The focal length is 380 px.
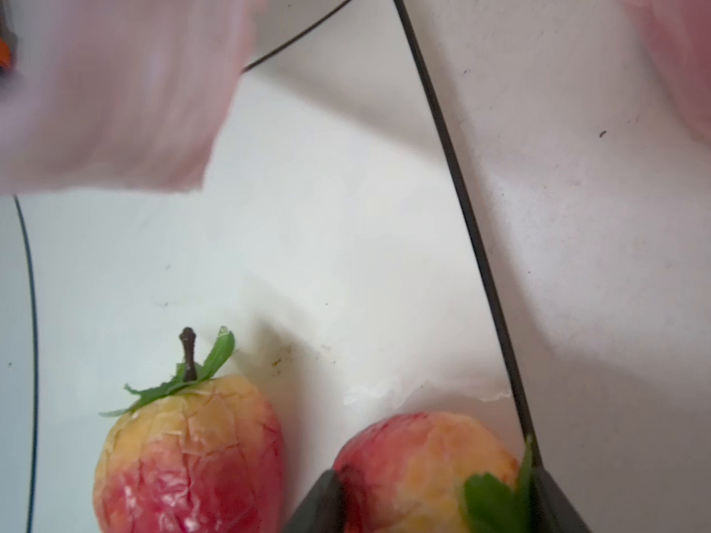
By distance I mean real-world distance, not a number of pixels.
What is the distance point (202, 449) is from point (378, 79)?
5.42 inches

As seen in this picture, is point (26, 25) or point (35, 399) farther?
point (26, 25)

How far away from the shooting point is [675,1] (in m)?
0.13

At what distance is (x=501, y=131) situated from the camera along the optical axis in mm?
145

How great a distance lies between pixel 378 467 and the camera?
85 millimetres

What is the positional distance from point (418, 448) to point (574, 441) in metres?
0.07

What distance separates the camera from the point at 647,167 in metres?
0.12

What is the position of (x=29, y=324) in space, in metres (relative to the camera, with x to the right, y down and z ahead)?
(-0.169, 0.030, 0.245)

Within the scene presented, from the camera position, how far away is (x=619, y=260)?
0.12m

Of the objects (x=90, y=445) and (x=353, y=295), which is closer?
(x=353, y=295)

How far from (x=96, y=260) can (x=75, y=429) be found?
7.6 cm

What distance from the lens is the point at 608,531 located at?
106mm

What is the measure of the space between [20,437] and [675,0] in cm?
35.3

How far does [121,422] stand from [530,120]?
17.6cm

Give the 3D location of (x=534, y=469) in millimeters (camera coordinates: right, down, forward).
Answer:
(44, 47, 85)

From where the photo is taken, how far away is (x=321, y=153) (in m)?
0.17

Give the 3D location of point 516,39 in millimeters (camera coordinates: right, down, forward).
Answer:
(68, -90, 152)

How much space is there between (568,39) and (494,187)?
66 mm

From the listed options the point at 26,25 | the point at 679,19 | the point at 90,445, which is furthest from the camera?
the point at 26,25

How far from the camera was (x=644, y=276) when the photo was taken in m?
0.11

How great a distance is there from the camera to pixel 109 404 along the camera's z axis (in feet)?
0.66

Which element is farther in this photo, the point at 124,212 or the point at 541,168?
the point at 124,212

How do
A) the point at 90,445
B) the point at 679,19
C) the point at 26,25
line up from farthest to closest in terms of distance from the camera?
the point at 26,25
the point at 90,445
the point at 679,19
